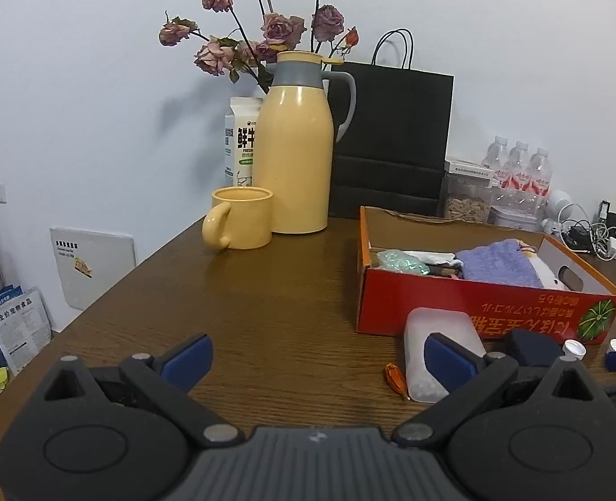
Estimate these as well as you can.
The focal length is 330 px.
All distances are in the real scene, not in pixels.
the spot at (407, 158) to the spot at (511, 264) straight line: 347 millimetres
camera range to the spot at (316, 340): 301 millimetres
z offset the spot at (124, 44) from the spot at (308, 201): 155 millimetres
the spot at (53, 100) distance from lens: 783 millimetres
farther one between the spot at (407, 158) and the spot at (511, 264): The spot at (407, 158)
